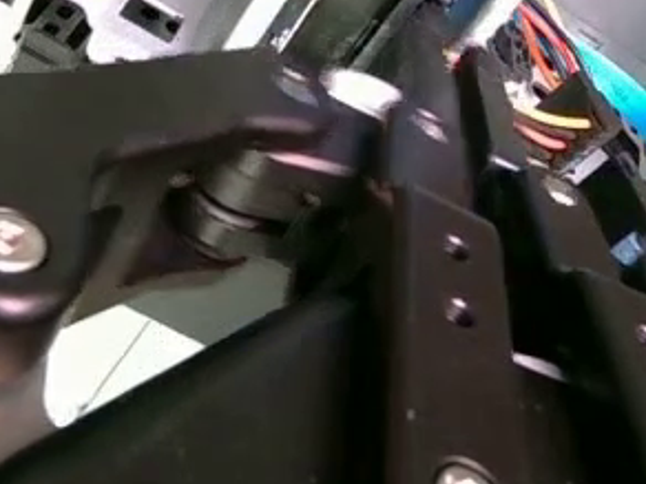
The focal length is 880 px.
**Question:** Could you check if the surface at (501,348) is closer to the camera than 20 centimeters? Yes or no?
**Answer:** Yes

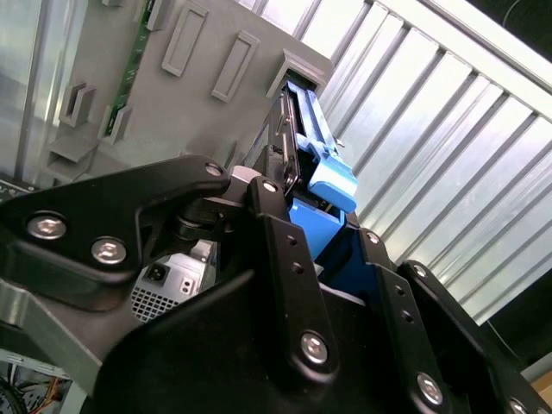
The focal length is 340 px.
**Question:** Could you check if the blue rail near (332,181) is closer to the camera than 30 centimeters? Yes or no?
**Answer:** Yes

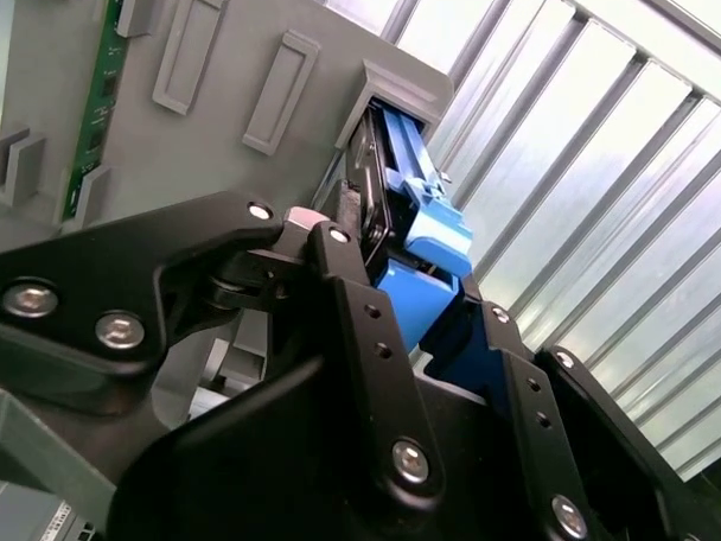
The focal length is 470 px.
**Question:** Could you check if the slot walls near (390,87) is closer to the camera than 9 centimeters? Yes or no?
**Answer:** No

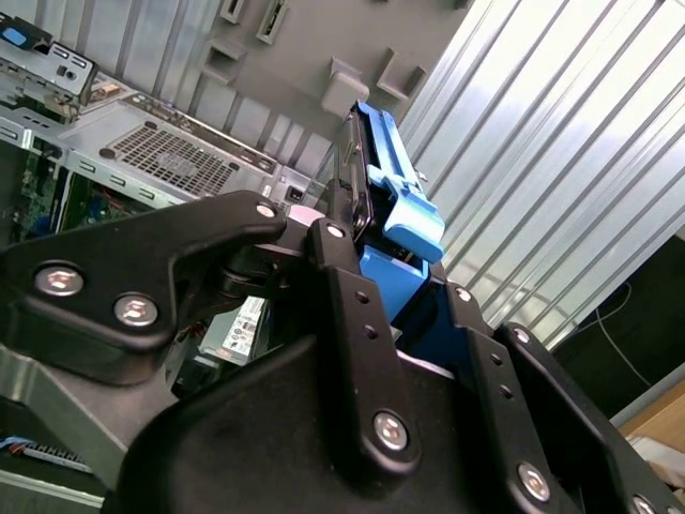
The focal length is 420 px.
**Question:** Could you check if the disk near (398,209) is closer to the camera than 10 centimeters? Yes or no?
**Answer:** No

